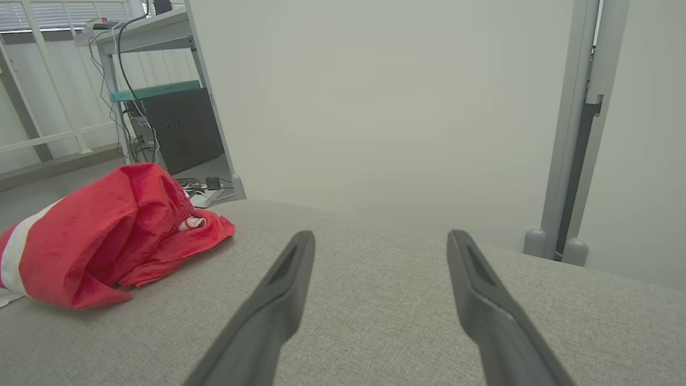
Prompt: What's the camera's distance to the point at <362, 64>?
Response: Roughly 73.8 centimetres.

Prompt: What's the camera's distance to the point at <311, 28>?
Response: Roughly 78.7 centimetres.

Prompt: What's the camera's distance to the point at <627, 94>?
Response: Roughly 45.9 centimetres.

Prompt: What's the camera's distance to the point at <212, 137>?
Response: Roughly 243.2 centimetres.

Prompt: What's the camera's distance to the point at <205, 149>?
Response: Roughly 241.4 centimetres.

